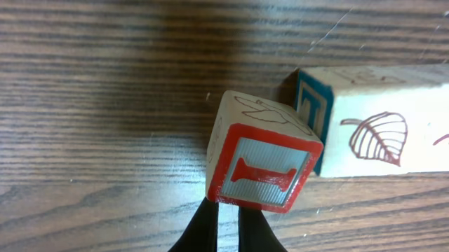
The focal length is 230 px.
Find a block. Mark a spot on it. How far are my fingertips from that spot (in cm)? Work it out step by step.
Where the fingertips would meet: at (223, 207), depth ~ 9.5 cm
Block: at (373, 108), depth ~ 6.2 cm
Forward = object depth - fingertip depth = 6.2 - 9.5 = -3.3 cm
Right of the fingertips ~ 4.2 cm
Down from the fingertips ~ -3.9 cm
Total distance = sqrt(forward**2 + right**2 + down**2) = sqrt((-3.3)**2 + 4.2**2 + (-3.9)**2) = 6.6 cm
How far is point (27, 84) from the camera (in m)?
0.085
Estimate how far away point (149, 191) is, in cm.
11.0
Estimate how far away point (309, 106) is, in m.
0.077
